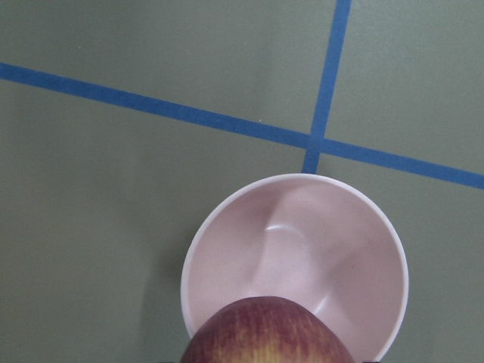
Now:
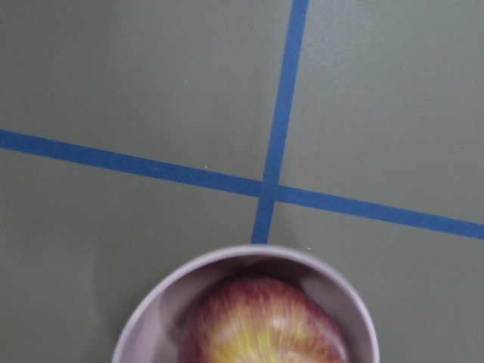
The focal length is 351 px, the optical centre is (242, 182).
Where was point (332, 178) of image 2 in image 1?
[373, 134]
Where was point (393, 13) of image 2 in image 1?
out of view
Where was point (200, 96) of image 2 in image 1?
[256, 57]
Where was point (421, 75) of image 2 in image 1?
[461, 40]
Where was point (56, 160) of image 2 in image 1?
[134, 111]
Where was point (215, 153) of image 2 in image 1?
[269, 108]
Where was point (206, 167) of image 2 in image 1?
[260, 120]
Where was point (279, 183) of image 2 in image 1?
[324, 136]
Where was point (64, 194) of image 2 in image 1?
[140, 140]
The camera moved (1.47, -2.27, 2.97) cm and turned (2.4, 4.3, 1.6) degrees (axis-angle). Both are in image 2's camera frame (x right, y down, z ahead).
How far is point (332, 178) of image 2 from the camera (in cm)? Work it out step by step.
Same point in image 1: (373, 134)
Lens distortion: small
Corrected for the turn = (373, 134) rotated by (-2.4, -4.3, -1.6) degrees = (342, 147)
Shift in y = 147 - 178 = -31 px
Pixels from centre = 147 - 182 = -35 px
Depth = (focal length * move down - pixels from centre * move ahead) / shift = (351 * (-2.27) - (-35) * 2.97) / (-31) = (-796.77 - (-103.95)) / (-31) = -692.82 / (-31) = 22.3 cm
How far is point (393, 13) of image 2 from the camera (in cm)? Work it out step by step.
Same point in image 1: out of view, so can't triangulate
Estimated depth ~ 22.5 cm
